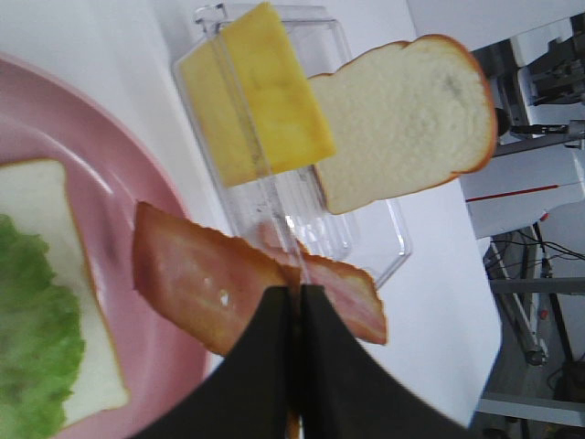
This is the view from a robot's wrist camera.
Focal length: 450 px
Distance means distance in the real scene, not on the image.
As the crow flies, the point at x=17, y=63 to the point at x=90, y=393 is 13.2 cm.
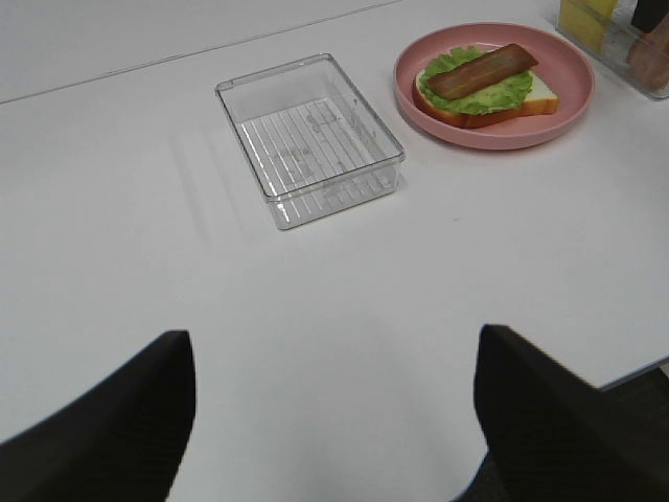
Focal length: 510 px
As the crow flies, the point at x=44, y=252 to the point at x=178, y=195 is 12.8 cm.
